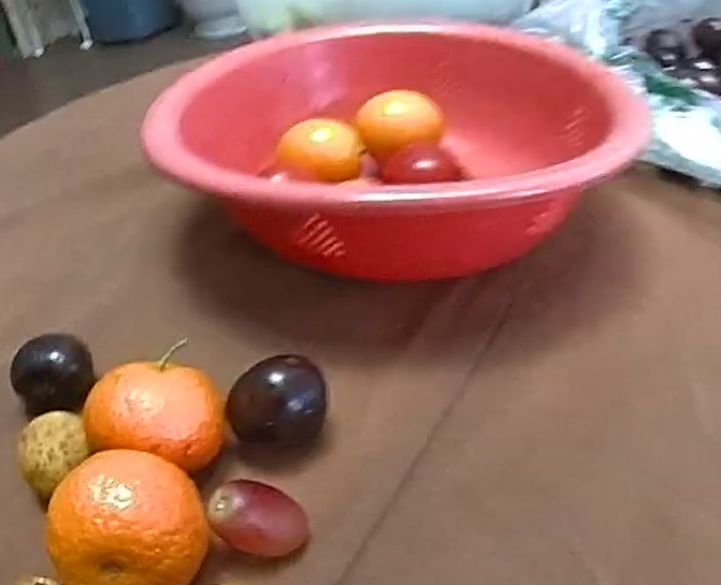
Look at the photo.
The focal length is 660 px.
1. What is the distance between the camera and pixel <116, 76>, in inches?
83.1 in
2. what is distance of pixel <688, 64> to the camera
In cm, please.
33.3 cm
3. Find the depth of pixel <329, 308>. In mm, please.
233 mm
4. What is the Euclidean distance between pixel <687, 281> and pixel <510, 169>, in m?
0.097 m
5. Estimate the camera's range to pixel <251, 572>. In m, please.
0.152 m
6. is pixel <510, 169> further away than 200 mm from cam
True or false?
true
